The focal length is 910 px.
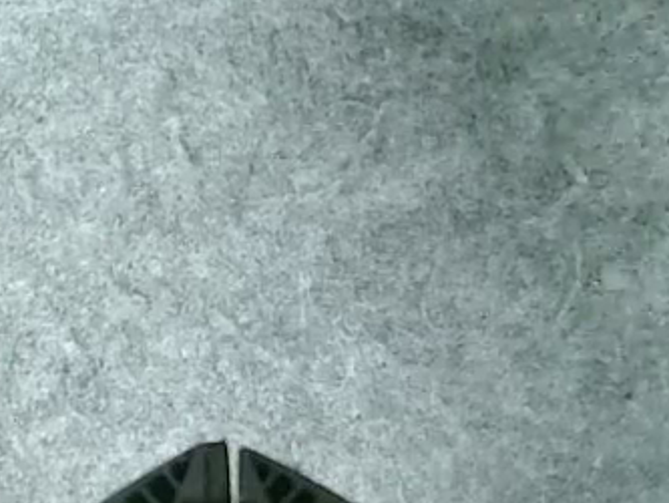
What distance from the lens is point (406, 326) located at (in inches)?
9.93

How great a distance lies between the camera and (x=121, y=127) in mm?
254

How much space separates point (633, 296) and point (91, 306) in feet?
0.49

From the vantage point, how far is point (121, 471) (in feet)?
0.84

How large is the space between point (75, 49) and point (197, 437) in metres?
0.11

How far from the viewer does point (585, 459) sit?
0.826 ft

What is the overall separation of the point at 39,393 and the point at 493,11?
0.17 meters

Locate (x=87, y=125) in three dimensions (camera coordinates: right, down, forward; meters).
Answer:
(-0.069, -0.035, 0.254)

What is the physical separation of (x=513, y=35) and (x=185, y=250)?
4.17 inches

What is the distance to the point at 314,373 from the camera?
0.831ft

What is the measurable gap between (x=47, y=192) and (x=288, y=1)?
86 millimetres

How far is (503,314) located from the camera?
0.25m

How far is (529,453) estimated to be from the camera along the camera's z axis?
0.25 meters

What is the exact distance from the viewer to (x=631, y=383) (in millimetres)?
251

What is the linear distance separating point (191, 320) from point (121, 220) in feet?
0.11

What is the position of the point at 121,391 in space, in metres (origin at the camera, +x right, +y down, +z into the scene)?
(-0.061, 0.040, 0.255)

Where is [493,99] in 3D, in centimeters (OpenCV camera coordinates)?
(4.3, -4.1, 25.1)

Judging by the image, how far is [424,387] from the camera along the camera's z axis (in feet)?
0.83
